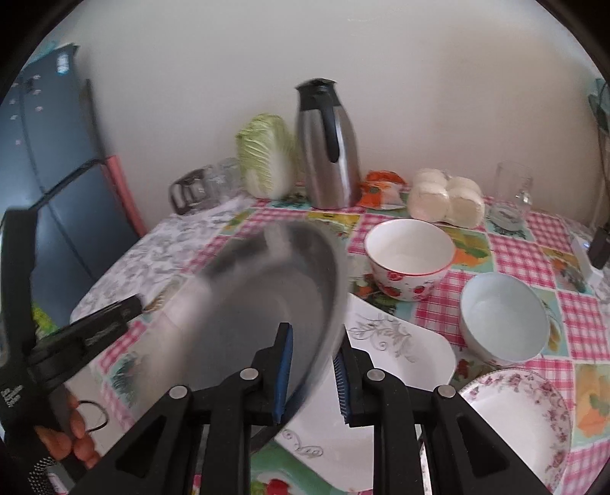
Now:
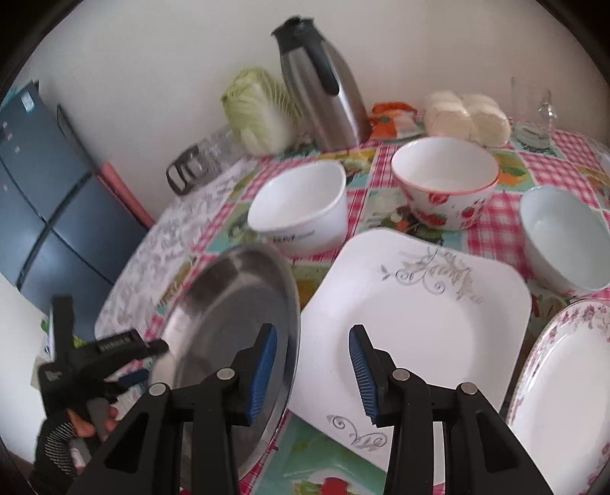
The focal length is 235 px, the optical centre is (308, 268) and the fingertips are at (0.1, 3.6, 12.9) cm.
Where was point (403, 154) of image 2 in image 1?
[376, 232]
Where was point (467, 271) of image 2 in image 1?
[407, 336]
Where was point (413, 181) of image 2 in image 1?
[377, 259]
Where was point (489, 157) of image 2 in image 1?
[450, 243]
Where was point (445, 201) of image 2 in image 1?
[400, 279]
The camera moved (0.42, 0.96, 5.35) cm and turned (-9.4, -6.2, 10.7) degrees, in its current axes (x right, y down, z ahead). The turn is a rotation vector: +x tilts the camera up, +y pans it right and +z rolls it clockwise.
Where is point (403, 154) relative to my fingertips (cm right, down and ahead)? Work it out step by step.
In image 1: (376, 232)
Lens distortion: too large to triangulate
Depth by eye ≈ 21.7 cm
Right of the camera ≈ 10.1 cm
Down from the camera ≈ -12.3 cm
From the fingertips = (right, down, depth) - fingertips = (10.1, -12.3, 21.7) - (0.1, 3.6, 12.9) = (10.0, -15.9, 8.8) cm
Between the fingers? no
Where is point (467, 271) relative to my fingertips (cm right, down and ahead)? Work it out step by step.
In image 1: (407, 336)
Lens distortion: too large to triangulate
Depth by eye ≈ 15.5 cm
Right of the camera ≈ 12.6 cm
Down from the camera ≈ 0.2 cm
From the fingertips = (right, down, depth) - fingertips = (12.6, 0.2, 15.5) - (0.1, 3.6, 12.9) = (12.5, -3.4, 2.6) cm
Between the fingers? no
